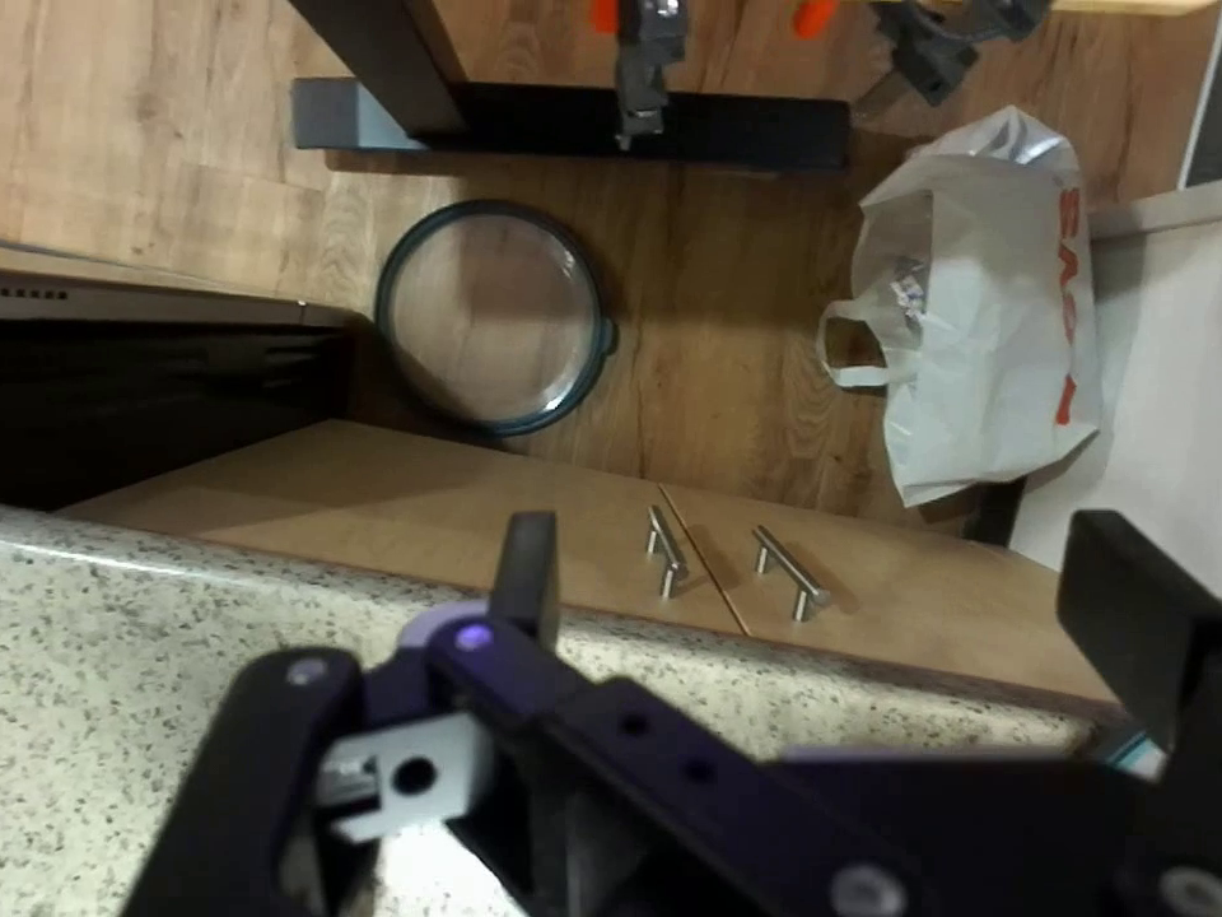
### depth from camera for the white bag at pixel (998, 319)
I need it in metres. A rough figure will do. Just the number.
1.02

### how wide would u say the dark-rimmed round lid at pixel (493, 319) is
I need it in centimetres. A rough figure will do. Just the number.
30

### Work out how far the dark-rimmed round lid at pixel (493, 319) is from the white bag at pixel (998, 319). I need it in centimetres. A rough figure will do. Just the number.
64

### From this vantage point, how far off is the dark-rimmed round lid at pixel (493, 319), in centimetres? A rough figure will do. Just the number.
126

